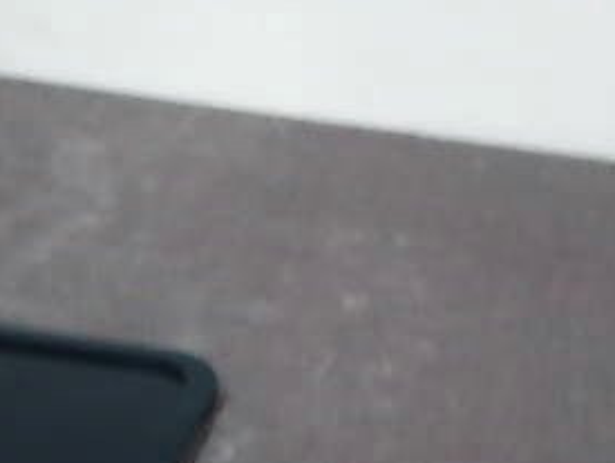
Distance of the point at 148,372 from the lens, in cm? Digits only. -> 40.4
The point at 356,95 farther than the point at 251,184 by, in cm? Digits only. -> 10.9
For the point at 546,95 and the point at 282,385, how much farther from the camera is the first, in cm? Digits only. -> 28.6
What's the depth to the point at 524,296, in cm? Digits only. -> 50.2
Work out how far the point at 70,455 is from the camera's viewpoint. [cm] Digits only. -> 35.1
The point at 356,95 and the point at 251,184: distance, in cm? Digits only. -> 14.6
